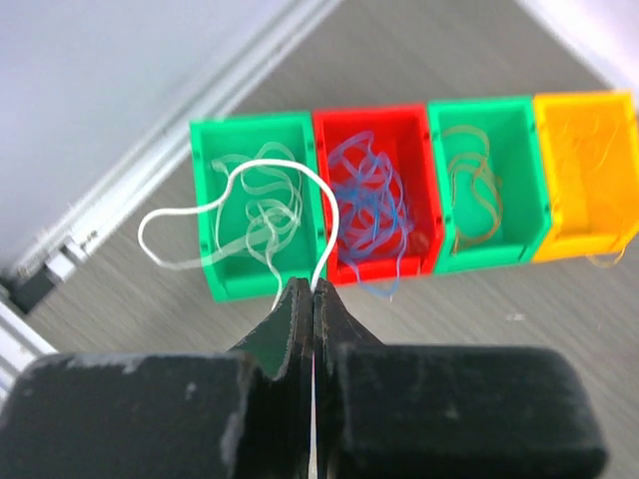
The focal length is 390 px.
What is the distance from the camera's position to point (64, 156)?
0.404 m

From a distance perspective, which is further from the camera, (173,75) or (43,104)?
(173,75)

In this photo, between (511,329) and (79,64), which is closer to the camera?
(79,64)

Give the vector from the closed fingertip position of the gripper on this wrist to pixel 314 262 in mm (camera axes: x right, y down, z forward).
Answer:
(-4, 5, 274)

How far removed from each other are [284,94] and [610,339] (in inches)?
20.08

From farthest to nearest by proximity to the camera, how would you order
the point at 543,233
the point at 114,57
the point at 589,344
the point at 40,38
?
1. the point at 589,344
2. the point at 543,233
3. the point at 114,57
4. the point at 40,38

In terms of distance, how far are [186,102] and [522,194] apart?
16.59 inches

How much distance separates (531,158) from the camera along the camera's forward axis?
41.7cm

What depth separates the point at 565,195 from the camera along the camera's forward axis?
495 millimetres

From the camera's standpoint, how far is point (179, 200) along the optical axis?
450mm

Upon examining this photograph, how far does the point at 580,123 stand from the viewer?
467mm

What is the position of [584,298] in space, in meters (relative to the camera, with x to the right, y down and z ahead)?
(0.334, 0.072, 0.491)

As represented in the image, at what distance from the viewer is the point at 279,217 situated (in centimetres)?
45.1

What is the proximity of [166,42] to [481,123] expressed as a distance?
0.355m

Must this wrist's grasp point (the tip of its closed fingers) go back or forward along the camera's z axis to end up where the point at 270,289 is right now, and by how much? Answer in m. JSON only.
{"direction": "forward", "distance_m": 0.266}

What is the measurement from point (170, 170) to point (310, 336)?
0.418 meters

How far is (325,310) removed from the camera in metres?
0.108

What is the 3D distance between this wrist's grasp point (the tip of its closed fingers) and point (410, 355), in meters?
0.115

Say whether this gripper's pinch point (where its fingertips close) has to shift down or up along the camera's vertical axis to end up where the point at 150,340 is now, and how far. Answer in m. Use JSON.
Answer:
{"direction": "down", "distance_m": 0.092}

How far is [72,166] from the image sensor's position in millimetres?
427

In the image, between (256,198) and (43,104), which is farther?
(256,198)

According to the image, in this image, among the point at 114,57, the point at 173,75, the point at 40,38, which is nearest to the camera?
the point at 40,38

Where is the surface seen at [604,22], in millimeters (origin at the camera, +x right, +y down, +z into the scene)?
(370, -286, 506)

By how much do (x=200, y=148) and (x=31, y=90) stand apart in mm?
138

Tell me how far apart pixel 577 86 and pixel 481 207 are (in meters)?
0.223

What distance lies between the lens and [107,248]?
1.431 ft

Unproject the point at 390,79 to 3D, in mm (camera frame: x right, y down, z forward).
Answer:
(88, -203, 489)
